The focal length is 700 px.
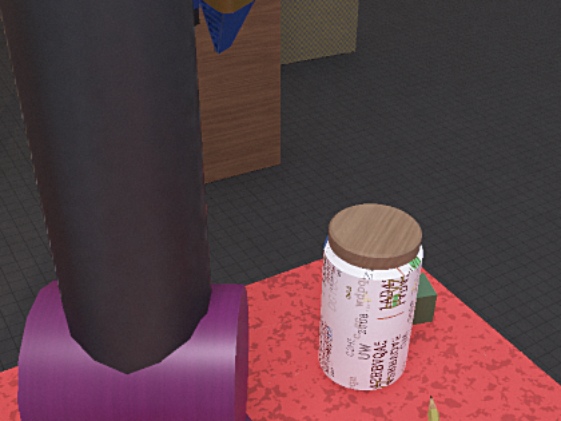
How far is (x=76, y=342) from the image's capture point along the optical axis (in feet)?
1.29

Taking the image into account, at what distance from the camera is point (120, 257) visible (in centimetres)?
35.2

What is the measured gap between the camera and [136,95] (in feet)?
1.04

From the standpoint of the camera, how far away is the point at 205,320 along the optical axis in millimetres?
400

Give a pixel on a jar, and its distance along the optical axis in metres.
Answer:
(369, 294), 0.518 metres

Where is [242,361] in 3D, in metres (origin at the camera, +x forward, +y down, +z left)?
(0.436, 0.095, 0.024)

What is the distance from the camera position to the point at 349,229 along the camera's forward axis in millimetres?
529

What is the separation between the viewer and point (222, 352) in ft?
1.28

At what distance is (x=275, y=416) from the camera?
0.56 m

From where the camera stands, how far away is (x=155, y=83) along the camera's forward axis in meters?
0.32
